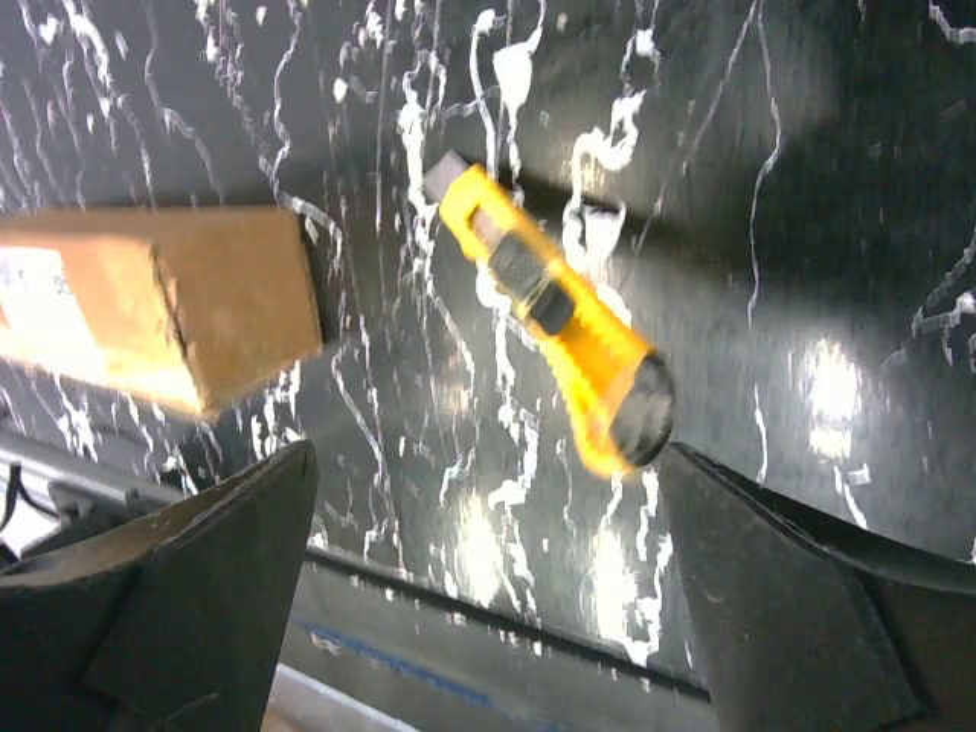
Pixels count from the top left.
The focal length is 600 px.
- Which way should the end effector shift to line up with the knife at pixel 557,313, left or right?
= right
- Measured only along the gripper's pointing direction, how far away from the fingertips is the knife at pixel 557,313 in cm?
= 4.8
